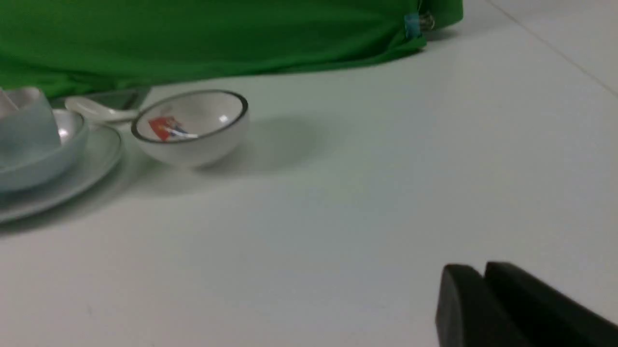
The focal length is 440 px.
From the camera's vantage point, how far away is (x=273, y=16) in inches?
23.31

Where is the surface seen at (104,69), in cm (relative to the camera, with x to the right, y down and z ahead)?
(-28.7, -15.2, 61.5)

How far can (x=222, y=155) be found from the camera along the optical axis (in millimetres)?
406

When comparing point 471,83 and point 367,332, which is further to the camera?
point 471,83

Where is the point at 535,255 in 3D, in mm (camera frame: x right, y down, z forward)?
(159, 55, 309)

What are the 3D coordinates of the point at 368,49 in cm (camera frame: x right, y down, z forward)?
(8.3, -18.2, 62.1)

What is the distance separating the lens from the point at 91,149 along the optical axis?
0.457 metres

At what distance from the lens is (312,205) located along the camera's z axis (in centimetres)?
37.2

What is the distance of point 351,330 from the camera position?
0.272 m

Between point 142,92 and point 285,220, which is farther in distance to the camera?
point 142,92

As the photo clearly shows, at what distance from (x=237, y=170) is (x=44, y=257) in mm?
174

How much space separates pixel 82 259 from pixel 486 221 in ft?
1.030

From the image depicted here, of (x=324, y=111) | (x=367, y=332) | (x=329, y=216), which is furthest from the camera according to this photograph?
(x=324, y=111)

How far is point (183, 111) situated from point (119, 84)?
239mm

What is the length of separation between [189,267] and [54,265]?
0.108 metres

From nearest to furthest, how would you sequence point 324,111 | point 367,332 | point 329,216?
point 367,332
point 329,216
point 324,111

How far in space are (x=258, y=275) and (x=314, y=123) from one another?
0.221m

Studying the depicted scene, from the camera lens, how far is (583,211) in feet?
1.116

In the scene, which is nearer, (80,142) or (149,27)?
(80,142)

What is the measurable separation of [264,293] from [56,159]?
0.778ft

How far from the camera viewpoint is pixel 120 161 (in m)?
0.453

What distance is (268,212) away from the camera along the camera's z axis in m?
0.369

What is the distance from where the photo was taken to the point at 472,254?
1.032ft
